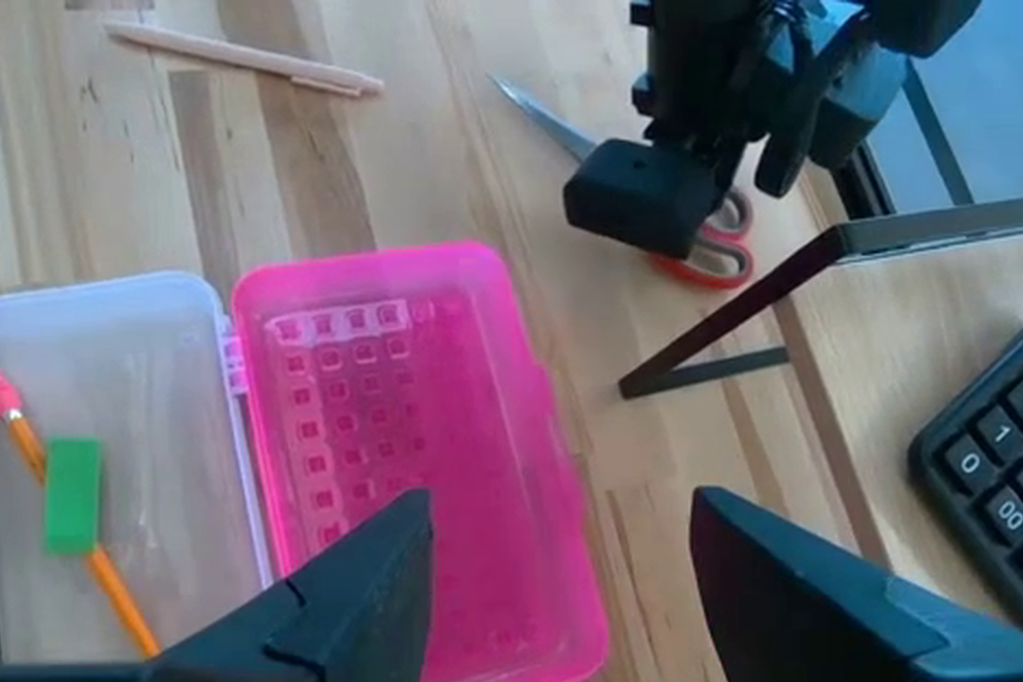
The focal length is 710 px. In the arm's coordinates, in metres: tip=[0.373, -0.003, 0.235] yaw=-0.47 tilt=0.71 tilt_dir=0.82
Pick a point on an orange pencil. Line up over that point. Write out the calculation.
Orange pencil: pixel (121, 597)
Spot straight below the gripper: (405, 595)
Offset right in the picture ≈ -0.120 m
Offset up in the picture ≈ -0.005 m
Picture right, in the arm's axes = (cos(yaw), sin(yaw)) = (cos(-0.47), sin(-0.47)) = (0.892, -0.453)
Picture up, in the arm's axes = (-sin(yaw), cos(yaw)) = (0.453, 0.892)
Move = offset right * picture right + offset up * picture up = -0.120 * (0.892, -0.453) + (-0.005) * (0.453, 0.892) = (-0.109, 0.050) m
Target = tip + move = (0.373, -0.003) + (-0.109, 0.050) = (0.264, 0.047) m
Distance to move = sqrt((-0.109)^2 + 0.050^2) = 0.120 m
Already lined up (within 0.02 m)? 0.120 >= 0.02, so no
